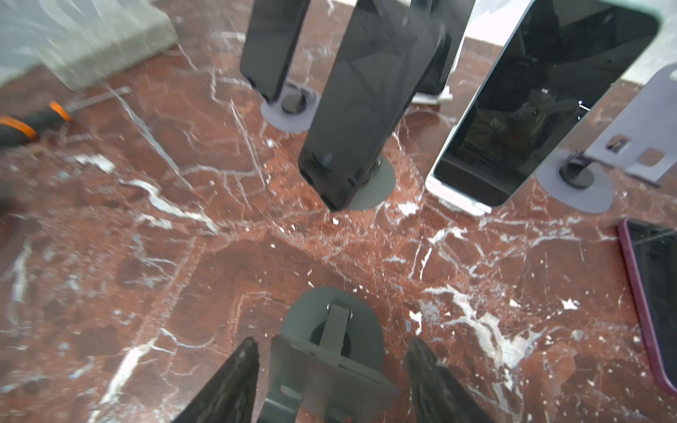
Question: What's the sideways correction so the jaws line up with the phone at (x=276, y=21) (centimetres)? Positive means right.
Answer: -4.8

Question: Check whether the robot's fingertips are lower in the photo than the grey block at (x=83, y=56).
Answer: yes

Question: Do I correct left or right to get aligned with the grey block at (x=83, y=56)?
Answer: left

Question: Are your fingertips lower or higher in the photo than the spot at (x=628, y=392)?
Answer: higher

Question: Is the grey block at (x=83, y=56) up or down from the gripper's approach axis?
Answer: up

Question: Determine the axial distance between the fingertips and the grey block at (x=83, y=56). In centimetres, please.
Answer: 29.6

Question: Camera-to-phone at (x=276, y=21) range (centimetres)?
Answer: 23.0

